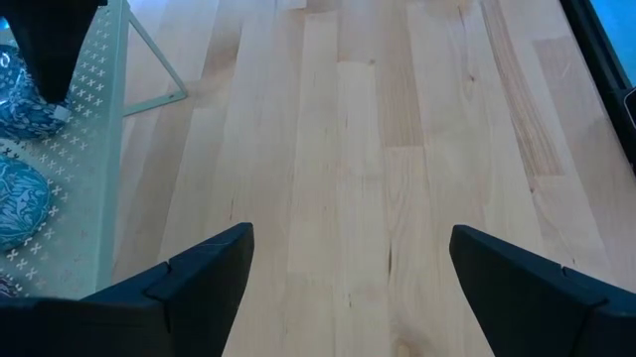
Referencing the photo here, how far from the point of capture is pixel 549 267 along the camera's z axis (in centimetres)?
7.3

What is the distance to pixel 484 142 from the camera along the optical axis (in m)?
0.343

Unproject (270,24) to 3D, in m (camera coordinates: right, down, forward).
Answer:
(-0.074, -0.234, 0.474)

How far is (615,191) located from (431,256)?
186 mm

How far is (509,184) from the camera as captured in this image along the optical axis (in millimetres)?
319

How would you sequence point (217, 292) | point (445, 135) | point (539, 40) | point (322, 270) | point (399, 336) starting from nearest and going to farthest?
point (217, 292) < point (399, 336) < point (322, 270) < point (445, 135) < point (539, 40)

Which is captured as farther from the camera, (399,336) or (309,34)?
(309,34)

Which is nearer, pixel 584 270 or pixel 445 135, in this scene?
pixel 584 270

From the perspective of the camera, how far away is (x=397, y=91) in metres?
0.388

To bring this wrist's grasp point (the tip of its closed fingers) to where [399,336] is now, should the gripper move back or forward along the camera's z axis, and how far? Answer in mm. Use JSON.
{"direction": "forward", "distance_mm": 167}

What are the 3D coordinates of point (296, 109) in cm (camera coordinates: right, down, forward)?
(-3.0, -8.9, 39.8)

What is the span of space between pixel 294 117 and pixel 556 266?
345 millimetres

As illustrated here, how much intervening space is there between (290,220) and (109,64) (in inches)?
8.52

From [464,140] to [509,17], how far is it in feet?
0.659

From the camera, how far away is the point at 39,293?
193 millimetres

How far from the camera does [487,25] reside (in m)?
0.412

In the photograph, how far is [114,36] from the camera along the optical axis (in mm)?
291

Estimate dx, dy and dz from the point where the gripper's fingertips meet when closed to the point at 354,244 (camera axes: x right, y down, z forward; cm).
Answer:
(2.3, 4.3, 20.7)

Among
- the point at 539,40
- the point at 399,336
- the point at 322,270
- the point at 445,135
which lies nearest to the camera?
the point at 399,336

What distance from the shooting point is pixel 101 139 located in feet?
0.789

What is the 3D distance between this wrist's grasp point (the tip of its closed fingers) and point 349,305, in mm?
207

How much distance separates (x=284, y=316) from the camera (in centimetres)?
29.8

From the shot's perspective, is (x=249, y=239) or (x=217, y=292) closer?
(x=217, y=292)

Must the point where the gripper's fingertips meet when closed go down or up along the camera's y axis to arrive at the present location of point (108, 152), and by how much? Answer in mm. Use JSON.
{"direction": "up", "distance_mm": 41}

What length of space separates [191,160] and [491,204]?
337 mm

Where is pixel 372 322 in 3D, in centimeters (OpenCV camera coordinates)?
(4.6, 12.6, 28.5)

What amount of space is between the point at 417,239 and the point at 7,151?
0.351 meters
